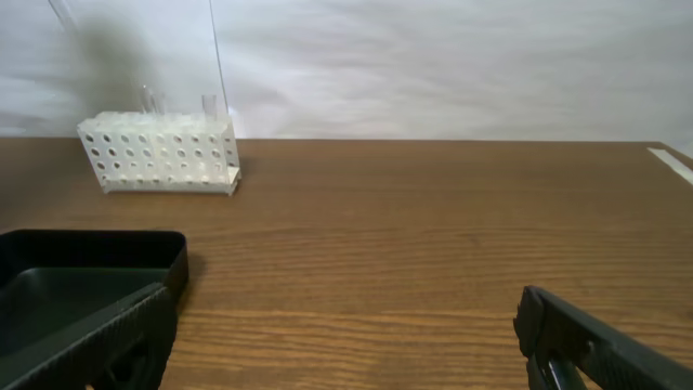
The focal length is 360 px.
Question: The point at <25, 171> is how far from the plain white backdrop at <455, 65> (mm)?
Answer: Around 685 mm.

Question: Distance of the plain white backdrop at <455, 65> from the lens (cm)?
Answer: Around 57.2 cm.

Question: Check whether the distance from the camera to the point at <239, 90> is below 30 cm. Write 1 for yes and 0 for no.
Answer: 0

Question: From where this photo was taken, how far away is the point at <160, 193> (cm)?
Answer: Around 48.4 cm.

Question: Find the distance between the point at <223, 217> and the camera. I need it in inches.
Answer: Around 17.2 in.

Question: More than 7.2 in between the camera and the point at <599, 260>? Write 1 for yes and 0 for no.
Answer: 1

